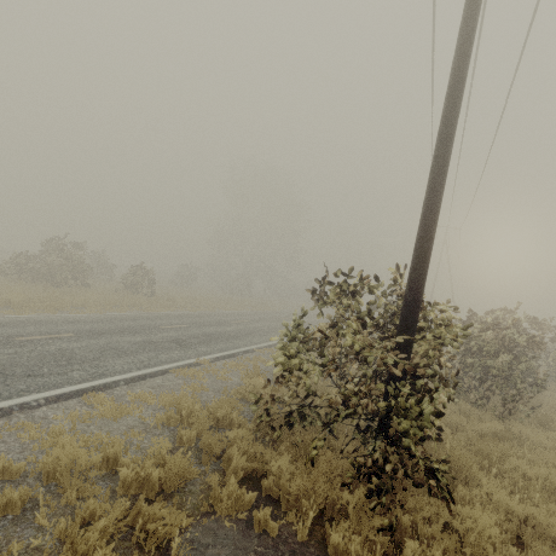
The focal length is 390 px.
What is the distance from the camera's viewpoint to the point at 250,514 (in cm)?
534

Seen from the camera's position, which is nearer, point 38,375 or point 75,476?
point 75,476

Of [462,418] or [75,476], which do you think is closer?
[75,476]

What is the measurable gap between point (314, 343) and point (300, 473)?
1.99 metres

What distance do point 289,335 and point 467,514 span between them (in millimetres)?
3752

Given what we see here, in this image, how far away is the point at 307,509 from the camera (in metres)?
5.31

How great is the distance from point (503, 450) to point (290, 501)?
211 inches

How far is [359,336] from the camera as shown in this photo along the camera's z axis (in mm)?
5523

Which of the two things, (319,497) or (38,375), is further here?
(38,375)

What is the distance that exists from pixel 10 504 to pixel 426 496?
5.44 meters

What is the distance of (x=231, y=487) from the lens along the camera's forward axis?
17.5 feet

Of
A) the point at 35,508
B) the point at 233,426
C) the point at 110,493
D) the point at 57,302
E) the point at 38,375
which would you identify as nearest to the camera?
the point at 35,508

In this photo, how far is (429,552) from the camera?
4.62 m

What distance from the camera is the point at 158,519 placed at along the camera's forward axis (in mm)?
4563

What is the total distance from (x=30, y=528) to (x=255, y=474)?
319 cm

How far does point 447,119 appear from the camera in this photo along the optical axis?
218 inches

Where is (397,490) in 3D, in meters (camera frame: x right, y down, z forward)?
(1.74, 3.09, 5.52)

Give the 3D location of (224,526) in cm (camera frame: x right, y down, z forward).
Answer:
(-69, 324, 503)

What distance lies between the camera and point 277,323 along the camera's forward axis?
2446 centimetres

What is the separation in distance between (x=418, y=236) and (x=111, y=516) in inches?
204

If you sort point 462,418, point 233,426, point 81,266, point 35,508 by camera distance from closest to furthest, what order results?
point 35,508
point 233,426
point 462,418
point 81,266

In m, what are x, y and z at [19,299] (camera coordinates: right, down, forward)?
(-10.80, 0.92, 16.72)
